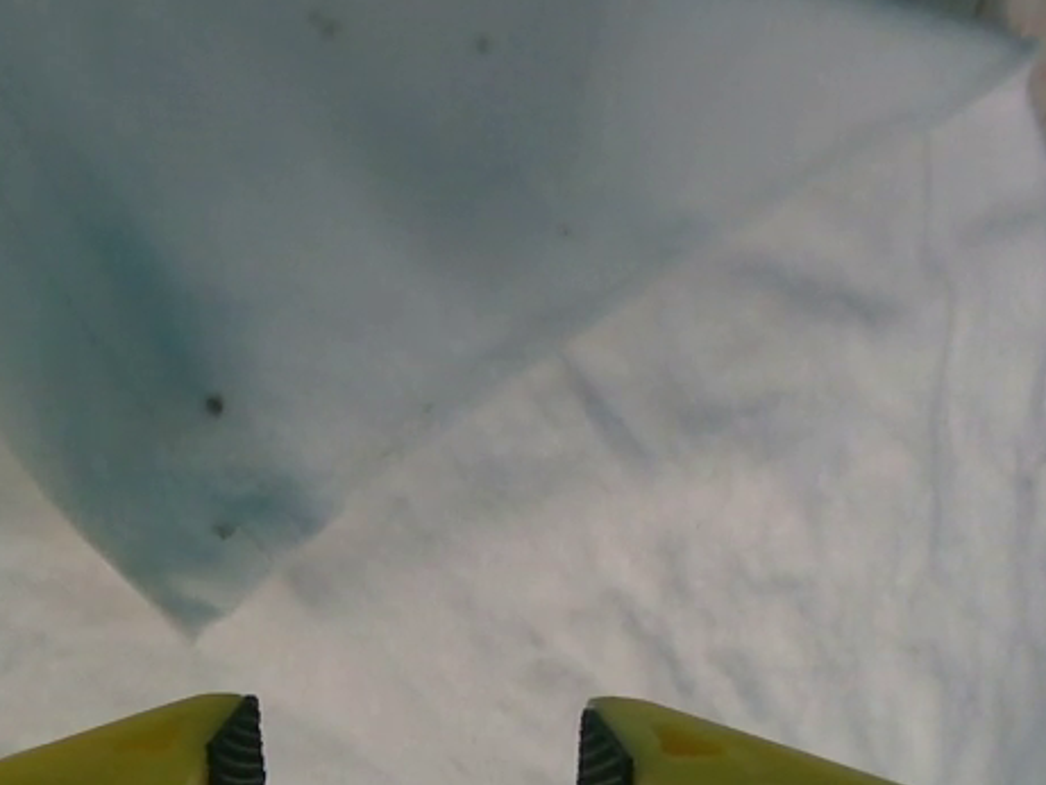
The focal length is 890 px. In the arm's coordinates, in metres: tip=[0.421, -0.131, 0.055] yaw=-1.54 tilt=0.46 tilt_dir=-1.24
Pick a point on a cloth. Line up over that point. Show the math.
Cloth: at (718, 275)
Spot straight below the gripper: (297, 567)
Gap right in the picture ≈ 0.071 m
Gap up in the picture ≈ 0.037 m
Picture right, in the arm's axes = (cos(yaw), sin(yaw)) = (cos(-1.54), sin(-1.54)) = (0.031, -1.000)
Picture up, in the arm's axes = (-sin(yaw), cos(yaw)) = (1.000, 0.031)
Move = gap right * picture right + gap up * picture up = 0.071 * (0.031, -1.000) + 0.037 * (1.000, 0.031) = (0.039, -0.070) m
New position = tip + move = (0.421, -0.131) + (0.039, -0.070) = (0.460, -0.201) m
Length of the move = sqrt(0.039^2 + (-0.070)^2) = 0.080 m
Lined up already (within 0.02 m)? 0.080 >= 0.02, so no
